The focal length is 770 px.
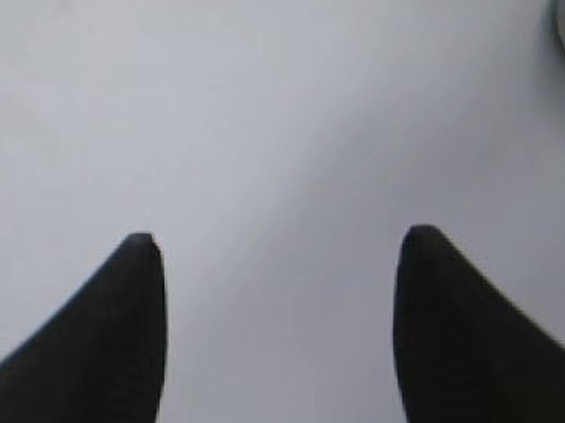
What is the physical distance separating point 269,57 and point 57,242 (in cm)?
10.9

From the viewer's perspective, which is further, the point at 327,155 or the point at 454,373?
the point at 327,155

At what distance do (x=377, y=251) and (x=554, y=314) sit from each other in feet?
0.256

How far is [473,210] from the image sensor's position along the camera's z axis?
30.8cm

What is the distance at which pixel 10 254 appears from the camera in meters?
0.301

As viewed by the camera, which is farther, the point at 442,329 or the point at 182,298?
the point at 182,298

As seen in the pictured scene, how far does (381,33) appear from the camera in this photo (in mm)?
291

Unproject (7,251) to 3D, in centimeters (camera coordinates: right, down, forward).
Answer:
(-10.6, 1.5, 30.1)

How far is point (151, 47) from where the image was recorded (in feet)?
0.943

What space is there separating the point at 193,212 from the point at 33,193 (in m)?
0.061

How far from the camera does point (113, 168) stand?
296 mm

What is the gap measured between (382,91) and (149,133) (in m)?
0.092

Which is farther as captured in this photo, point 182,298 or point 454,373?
point 182,298

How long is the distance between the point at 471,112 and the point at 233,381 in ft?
0.470

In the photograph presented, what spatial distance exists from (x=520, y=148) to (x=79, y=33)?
0.177 meters

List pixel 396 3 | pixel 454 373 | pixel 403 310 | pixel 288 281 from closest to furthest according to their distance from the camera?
pixel 454 373
pixel 403 310
pixel 396 3
pixel 288 281

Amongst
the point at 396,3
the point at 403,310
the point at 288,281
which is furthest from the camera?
the point at 288,281

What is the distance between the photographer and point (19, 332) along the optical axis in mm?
308

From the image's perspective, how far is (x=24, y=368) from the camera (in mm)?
83

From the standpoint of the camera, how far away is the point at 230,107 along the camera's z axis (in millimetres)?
294

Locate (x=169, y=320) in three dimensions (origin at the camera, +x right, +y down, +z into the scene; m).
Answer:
(-0.044, 0.043, 0.311)

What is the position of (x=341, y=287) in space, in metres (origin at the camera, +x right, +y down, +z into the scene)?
(0.024, 0.030, 0.312)

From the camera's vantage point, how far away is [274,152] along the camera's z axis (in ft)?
0.980
